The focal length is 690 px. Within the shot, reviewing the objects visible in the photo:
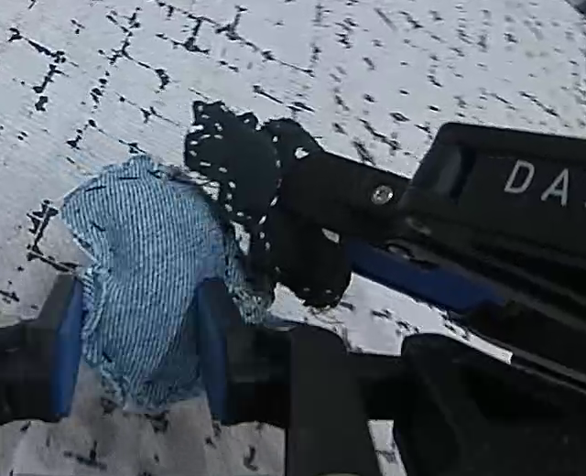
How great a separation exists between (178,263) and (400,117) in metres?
0.233

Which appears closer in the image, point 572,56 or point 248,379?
point 248,379

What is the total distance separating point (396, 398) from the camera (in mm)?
101

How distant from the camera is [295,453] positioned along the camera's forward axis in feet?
0.243

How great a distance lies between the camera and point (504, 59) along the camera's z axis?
43.6 centimetres

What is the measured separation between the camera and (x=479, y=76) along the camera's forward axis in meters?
0.415

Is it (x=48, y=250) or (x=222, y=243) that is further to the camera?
(x=48, y=250)

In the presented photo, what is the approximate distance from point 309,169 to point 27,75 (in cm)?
13.4

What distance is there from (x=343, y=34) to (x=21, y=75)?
0.595 ft

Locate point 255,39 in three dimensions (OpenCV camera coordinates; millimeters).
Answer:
(-16, -94, 315)

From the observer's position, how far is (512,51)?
0.445 m

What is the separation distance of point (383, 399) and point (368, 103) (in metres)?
0.263

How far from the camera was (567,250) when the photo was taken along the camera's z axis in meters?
0.093

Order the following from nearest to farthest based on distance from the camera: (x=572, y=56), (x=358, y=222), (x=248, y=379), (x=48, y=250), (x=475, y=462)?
(x=475, y=462), (x=248, y=379), (x=358, y=222), (x=48, y=250), (x=572, y=56)

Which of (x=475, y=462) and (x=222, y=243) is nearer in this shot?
(x=475, y=462)

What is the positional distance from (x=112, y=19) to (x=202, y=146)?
13.0 cm

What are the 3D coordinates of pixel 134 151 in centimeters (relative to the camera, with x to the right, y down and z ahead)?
(-6.1, -3.3, 25.7)

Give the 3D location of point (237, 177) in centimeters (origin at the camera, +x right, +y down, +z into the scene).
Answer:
(-1.4, -1.6, 17.8)

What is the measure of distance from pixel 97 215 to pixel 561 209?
4.01 inches

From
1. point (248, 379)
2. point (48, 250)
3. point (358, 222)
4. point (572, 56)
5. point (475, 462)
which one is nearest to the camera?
point (475, 462)

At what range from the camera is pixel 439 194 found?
11.8 centimetres

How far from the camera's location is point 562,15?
1.723ft

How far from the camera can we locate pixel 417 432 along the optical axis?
9.3cm
